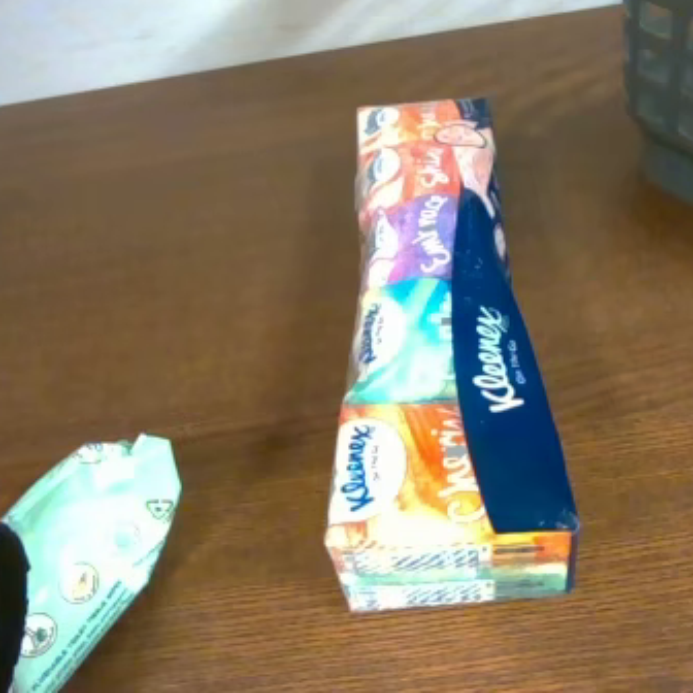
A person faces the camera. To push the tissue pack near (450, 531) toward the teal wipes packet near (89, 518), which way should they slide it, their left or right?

right

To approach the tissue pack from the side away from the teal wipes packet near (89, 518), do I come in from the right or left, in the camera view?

right

